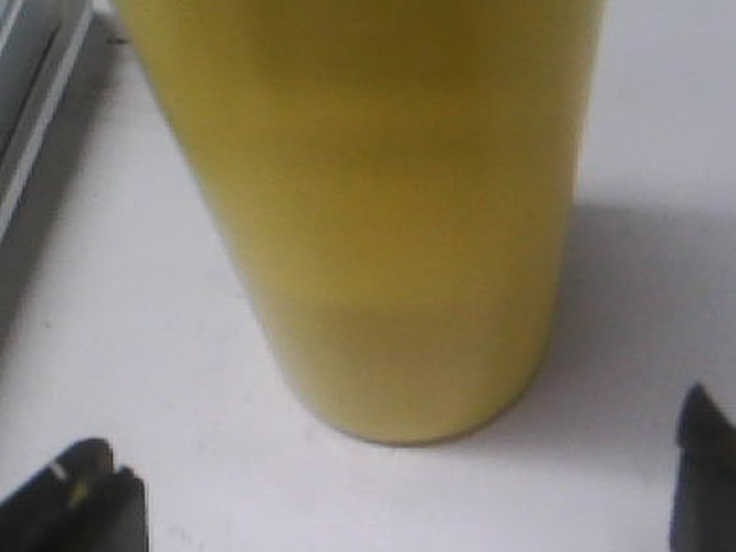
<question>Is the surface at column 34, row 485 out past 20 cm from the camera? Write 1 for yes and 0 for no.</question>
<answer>0</answer>
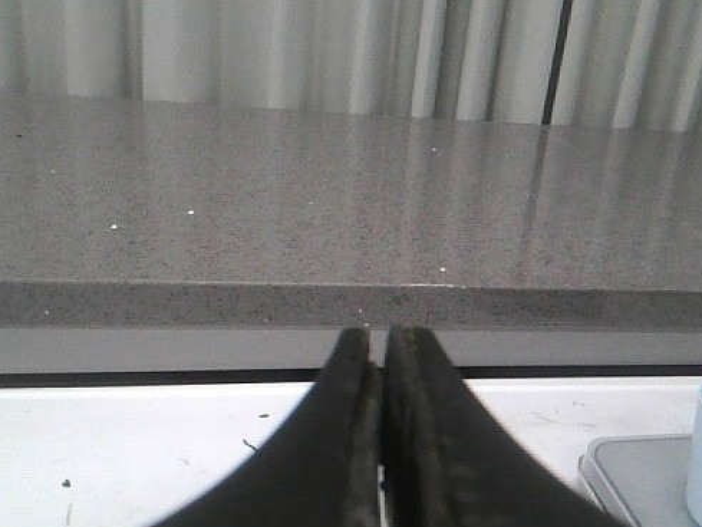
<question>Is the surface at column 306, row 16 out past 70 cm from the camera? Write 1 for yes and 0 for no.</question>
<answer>1</answer>
